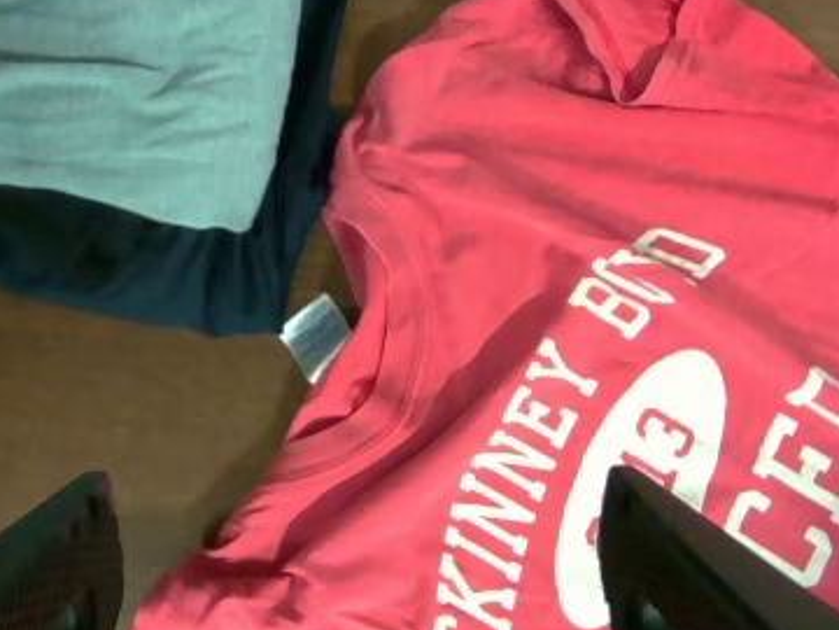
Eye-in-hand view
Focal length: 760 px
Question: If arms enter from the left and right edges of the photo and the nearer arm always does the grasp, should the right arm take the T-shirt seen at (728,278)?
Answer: yes

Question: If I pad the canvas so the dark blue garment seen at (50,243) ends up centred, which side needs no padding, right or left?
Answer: right

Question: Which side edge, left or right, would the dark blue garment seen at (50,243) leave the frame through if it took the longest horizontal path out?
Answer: right

